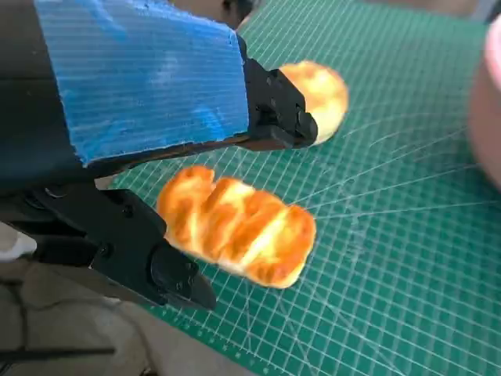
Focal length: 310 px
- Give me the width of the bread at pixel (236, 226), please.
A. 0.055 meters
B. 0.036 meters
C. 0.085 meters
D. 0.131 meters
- A. 0.055 meters
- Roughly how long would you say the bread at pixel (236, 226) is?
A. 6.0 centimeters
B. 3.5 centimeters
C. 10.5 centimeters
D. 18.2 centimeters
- C. 10.5 centimeters
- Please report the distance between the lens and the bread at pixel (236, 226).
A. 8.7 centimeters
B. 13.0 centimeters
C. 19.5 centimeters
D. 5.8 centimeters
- C. 19.5 centimeters
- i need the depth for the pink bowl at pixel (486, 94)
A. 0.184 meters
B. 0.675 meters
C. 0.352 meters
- A. 0.184 meters
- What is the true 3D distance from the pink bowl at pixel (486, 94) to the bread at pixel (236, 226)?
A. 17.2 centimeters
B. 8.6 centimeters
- A. 17.2 centimeters
